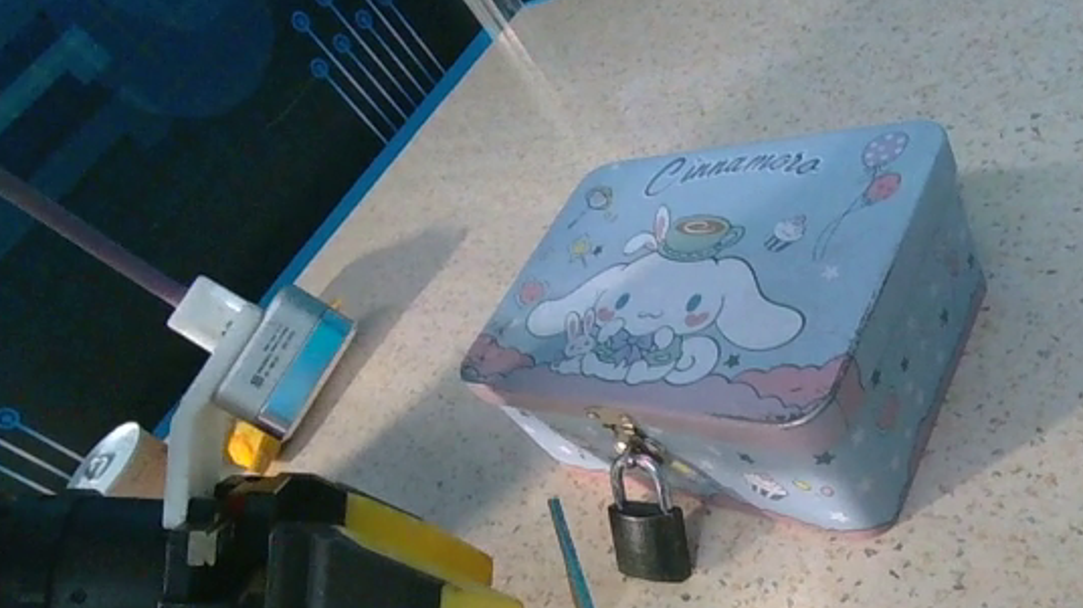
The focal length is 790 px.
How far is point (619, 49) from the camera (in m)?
0.635
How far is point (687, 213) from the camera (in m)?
0.311
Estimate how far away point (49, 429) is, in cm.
67.8
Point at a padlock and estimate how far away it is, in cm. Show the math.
Location: (649, 532)
Edge pixels: (635, 452), (658, 581)
Size in pixels = sqrt((658 - 635)^2 + (581 - 452)^2) = 131 px
Real size ≈ 5.0 cm
Distance = focal length * real size / size in pixels = 790 * 5.0 / 131 = 30.2 cm
